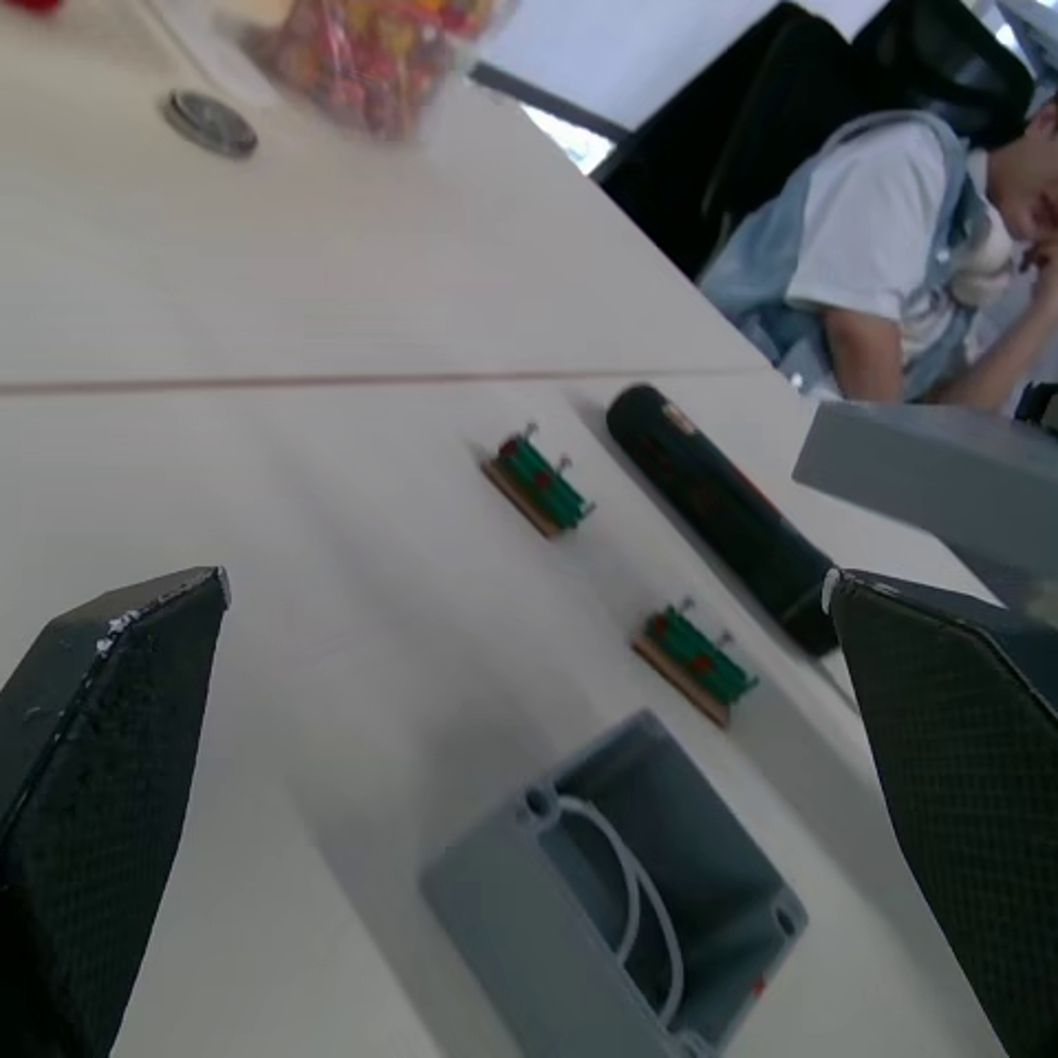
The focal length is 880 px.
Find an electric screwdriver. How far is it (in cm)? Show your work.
Position in the image: (721, 514)
Opposite edges: (705, 543), (758, 490)
Apparent size = √((758 − 705)² + (543 − 490)²) = 75 px
Real size ≈ 3.6 cm
Distance = focal length × real size / apparent size = 880 × 3.6 / 75 = 42.2 cm
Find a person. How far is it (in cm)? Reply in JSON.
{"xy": [887, 210], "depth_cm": 102.8}
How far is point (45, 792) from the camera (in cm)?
6.0
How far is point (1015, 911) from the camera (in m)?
0.068
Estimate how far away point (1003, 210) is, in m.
1.116
